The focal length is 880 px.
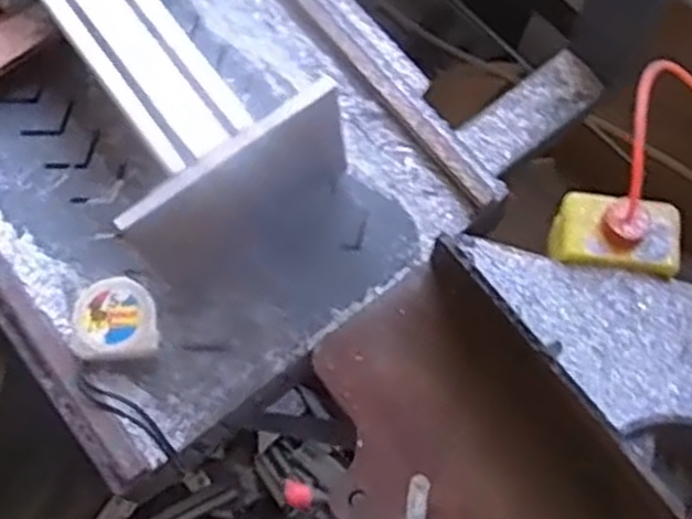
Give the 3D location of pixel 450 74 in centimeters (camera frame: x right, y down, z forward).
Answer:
(18.6, -32.8, 154.7)

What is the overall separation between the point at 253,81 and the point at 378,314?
25.8 centimetres

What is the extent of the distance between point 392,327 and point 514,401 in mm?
121

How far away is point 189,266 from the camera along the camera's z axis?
778 mm

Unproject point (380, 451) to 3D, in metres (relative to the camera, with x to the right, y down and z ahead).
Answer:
(0.028, 0.154, 0.715)

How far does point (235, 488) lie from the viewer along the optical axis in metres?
1.326

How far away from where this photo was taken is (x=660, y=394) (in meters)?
0.682

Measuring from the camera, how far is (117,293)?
2.424 feet

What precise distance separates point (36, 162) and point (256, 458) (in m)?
0.646

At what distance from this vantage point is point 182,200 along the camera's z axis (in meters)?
0.783

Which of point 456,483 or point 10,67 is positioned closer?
point 456,483

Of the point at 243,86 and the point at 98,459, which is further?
the point at 243,86

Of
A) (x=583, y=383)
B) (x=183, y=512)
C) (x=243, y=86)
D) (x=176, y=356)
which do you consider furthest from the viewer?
(x=183, y=512)

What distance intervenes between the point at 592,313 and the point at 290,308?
0.254 meters

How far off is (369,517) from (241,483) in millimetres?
652

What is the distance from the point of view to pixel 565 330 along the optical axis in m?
0.721

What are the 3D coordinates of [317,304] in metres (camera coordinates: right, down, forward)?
(-0.024, 0.038, 0.751)

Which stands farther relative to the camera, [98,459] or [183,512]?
[183,512]

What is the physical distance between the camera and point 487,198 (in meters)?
0.760

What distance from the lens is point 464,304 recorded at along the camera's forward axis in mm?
715

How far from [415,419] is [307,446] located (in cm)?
60.6

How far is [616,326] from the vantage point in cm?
72.4

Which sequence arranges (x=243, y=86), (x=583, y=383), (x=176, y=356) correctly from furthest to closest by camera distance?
(x=243, y=86) → (x=176, y=356) → (x=583, y=383)
